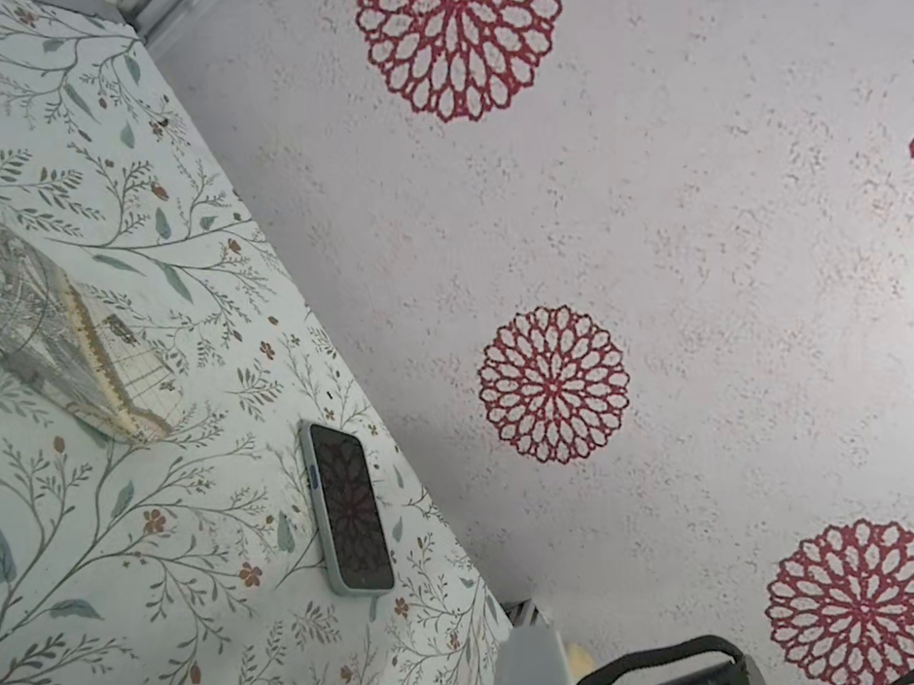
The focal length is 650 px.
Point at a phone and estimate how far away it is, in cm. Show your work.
Location: (355, 550)
Endpoints: (325, 425), (365, 595)
Size in pixels = √((365 - 325)² + (595 - 425)²) = 175 px
Actual size ≈ 14.3 cm
Depth = focal length · actual size / size in pixels = 650 · 14.3 / 175 = 53.1 cm
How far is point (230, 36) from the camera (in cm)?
67.4
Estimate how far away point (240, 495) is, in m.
0.475
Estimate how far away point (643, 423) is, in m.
0.718
